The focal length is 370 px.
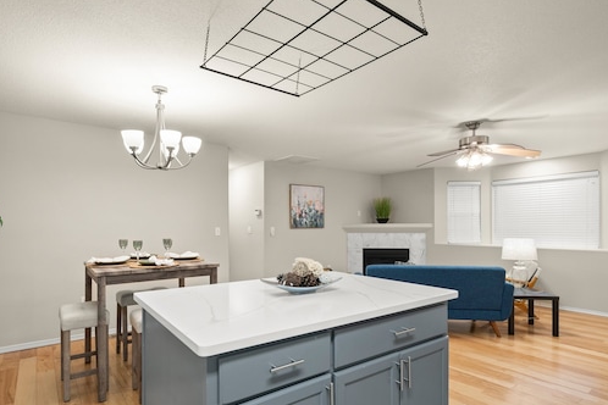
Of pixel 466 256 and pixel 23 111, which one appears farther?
pixel 466 256

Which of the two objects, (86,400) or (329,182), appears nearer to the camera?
(86,400)

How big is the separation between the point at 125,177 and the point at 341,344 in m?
3.57

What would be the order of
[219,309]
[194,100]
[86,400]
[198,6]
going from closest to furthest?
[219,309], [198,6], [86,400], [194,100]

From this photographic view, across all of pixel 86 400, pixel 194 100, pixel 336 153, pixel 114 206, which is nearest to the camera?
pixel 86 400

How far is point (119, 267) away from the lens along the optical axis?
2.68 m

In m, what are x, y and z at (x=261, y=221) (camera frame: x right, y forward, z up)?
(-0.70, 6.01, -0.32)

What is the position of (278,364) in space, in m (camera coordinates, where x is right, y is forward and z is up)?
(-0.08, 1.16, -0.52)

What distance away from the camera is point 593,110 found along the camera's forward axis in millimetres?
3441

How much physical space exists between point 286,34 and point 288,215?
169 inches

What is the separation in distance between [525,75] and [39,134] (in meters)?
4.31

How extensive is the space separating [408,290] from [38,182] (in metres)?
3.67

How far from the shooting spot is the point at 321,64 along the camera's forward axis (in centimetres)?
249

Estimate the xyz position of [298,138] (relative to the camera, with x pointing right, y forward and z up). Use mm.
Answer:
(-70, 4518, 779)

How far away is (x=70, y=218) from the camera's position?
3.73 m

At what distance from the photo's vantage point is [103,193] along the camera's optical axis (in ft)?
12.9

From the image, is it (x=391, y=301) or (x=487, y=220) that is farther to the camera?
(x=487, y=220)

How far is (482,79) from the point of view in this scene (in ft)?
9.07

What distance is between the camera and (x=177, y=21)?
1961 mm

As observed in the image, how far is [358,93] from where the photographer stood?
305cm

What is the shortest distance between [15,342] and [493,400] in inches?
164

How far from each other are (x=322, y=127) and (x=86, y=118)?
7.90ft

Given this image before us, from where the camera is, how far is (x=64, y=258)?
3673 millimetres
